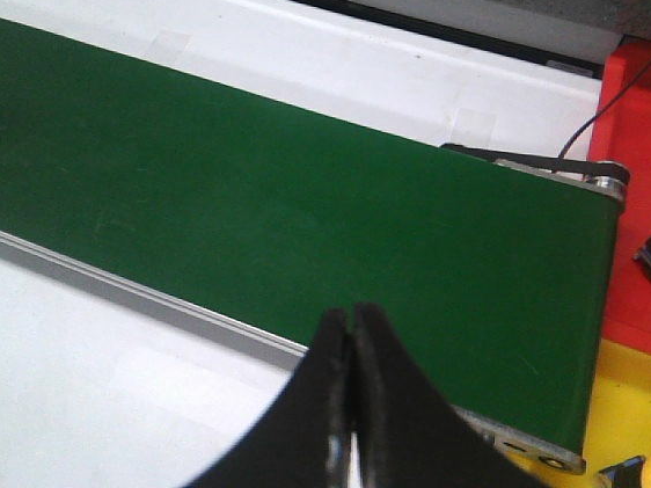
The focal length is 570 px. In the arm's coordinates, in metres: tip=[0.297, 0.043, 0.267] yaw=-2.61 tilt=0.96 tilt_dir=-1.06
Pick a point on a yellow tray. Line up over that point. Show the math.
Yellow tray: pixel (650, 403)
Where the gripper would land: below the picture
Offset right in the picture ≈ 0.177 m
Offset up in the picture ≈ 0.052 m
Picture right, in the arm's axes = (cos(yaw), sin(yaw)) = (cos(-2.61), sin(-2.61)) = (-0.862, -0.507)
Picture up, in the arm's axes = (-sin(yaw), cos(yaw)) = (0.507, -0.862)
Move = offset right × picture right + offset up × picture up = 0.177 × (-0.862, -0.507) + 0.052 × (0.507, -0.862) = (-0.126, -0.135) m
New position = tip + move = (0.297, 0.043) + (-0.126, -0.135) = (0.171, -0.092) m
Distance to move = √((-0.126)² + (-0.135)²) = 0.185 m
Lined up already (within 0.02 m)? 0.185 ≥ 0.02, so no
